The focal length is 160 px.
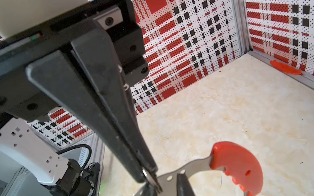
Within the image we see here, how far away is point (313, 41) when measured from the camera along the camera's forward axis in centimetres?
41.9

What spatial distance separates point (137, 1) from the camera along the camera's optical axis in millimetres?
567

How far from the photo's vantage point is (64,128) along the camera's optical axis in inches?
30.91

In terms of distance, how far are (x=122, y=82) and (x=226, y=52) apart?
2.428ft

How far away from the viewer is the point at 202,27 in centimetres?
64.4

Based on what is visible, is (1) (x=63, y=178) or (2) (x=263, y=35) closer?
(1) (x=63, y=178)

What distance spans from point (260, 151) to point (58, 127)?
826 mm

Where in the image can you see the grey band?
(194,165)

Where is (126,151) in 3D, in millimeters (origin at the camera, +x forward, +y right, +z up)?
(89, -17, -28)

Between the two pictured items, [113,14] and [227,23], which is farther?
[227,23]

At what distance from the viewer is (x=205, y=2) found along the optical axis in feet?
1.969

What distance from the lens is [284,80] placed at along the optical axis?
1.555 ft

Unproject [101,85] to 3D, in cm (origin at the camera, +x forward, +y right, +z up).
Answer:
(8.7, -2.9, 0.6)

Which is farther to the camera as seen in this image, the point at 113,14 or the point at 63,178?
the point at 63,178

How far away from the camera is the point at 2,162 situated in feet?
2.839

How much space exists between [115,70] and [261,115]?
18.67 inches

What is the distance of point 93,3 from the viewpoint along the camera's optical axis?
103 millimetres

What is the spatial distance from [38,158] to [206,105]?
0.504m
